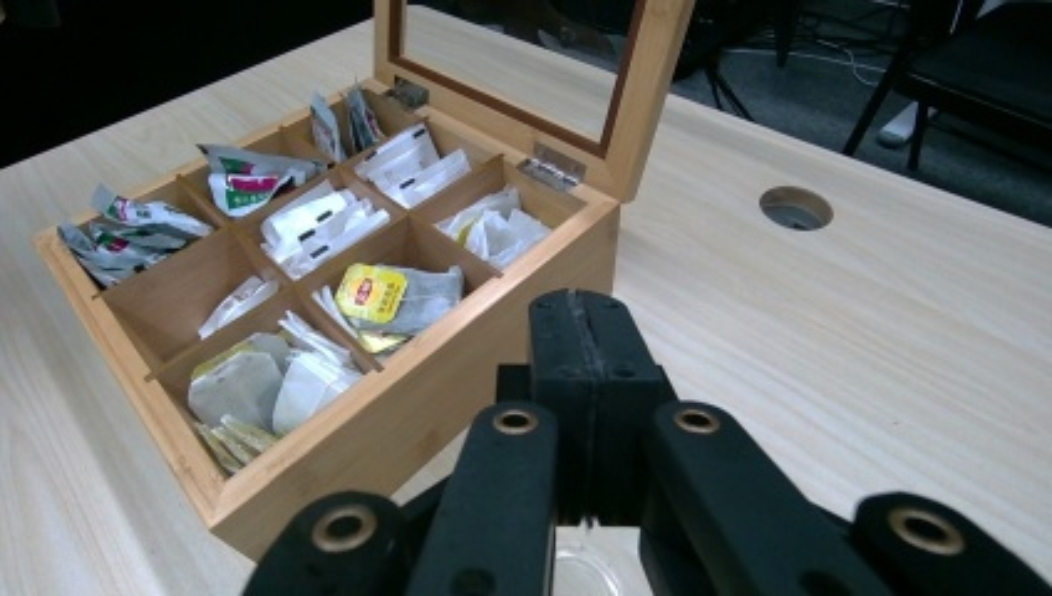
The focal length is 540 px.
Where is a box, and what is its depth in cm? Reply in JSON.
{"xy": [363, 445], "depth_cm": 22.4}
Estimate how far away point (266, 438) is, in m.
0.222
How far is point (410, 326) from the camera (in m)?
0.263
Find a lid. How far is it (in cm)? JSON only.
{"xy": [566, 108], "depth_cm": 30.5}
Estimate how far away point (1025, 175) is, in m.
1.343
